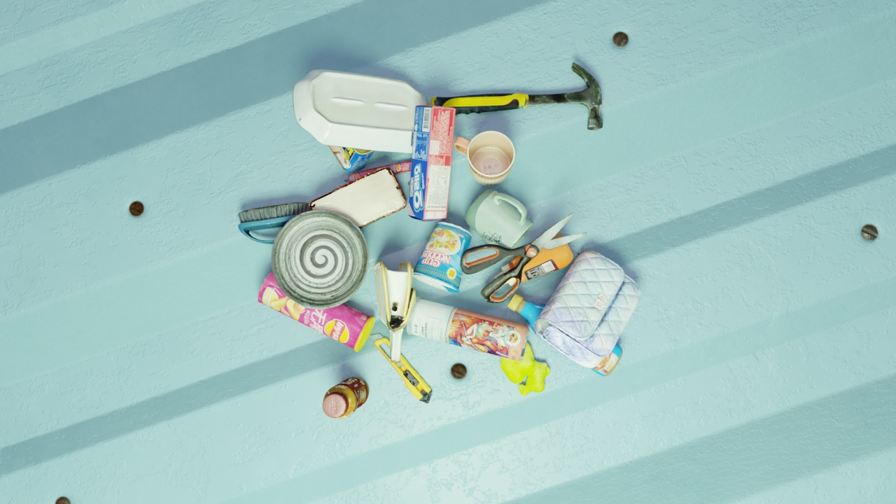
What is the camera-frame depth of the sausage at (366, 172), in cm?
123.2
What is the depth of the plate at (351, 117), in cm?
116.9
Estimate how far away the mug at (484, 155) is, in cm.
118.0
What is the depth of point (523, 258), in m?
1.12
